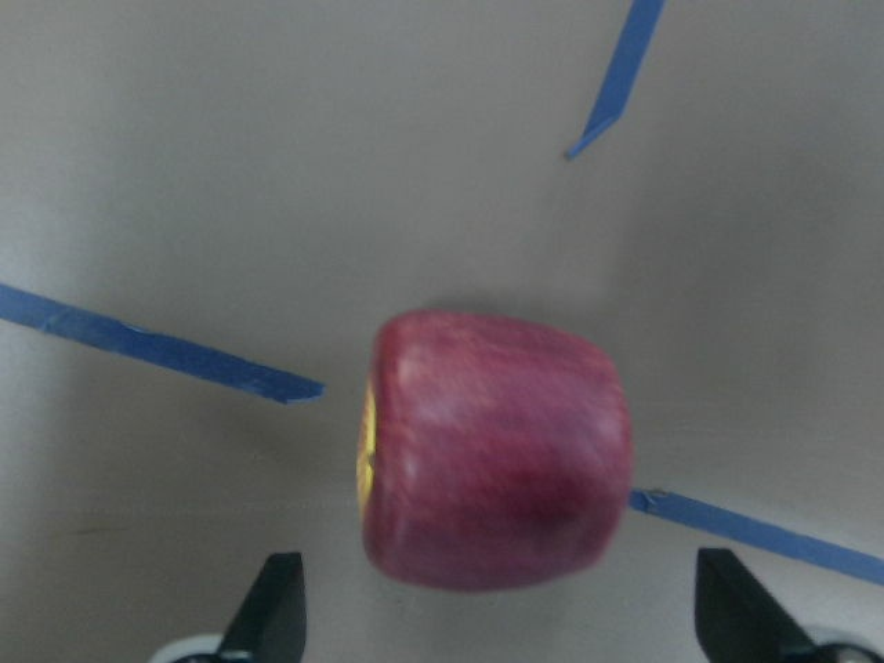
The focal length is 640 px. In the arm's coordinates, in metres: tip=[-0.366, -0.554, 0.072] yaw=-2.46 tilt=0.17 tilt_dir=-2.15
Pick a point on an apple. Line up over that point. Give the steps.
Apple: pixel (495, 462)
Spot straight below the gripper: (490, 555)
Offset right in the image ≈ -0.001 m
Offset up in the image ≈ 0.026 m
Image right, in the arm's axes = (cos(yaw), sin(yaw)) = (cos(-2.46), sin(-2.46)) = (-0.777, -0.630)
Image up, in the arm's axes = (-sin(yaw), cos(yaw)) = (0.630, -0.777)
Move = offset right × image right + offset up × image up = -0.001 × (-0.777, -0.630) + 0.026 × (0.630, -0.777) = (0.017, -0.020) m
New position = tip + move = (-0.366, -0.554) + (0.017, -0.020) = (-0.349, -0.574) m
Length of the move = √(0.017² + (-0.020)²) = 0.026 m
Lined up before moving (within 0.02 m)? 0.026 ≥ 0.02, so no
